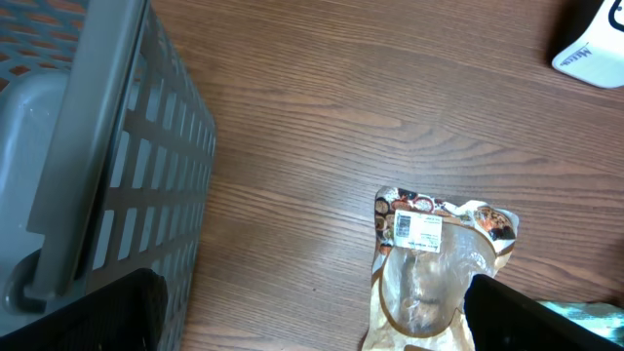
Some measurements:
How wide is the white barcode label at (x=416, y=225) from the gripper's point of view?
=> The white barcode label at (x=416, y=225): about 4.8 cm.
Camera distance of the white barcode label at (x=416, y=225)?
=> Roughly 33.9 cm from the viewpoint.
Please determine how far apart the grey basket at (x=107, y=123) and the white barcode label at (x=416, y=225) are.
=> Roughly 30.3 cm.
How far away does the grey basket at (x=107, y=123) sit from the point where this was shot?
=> Estimated at 10.5 cm.
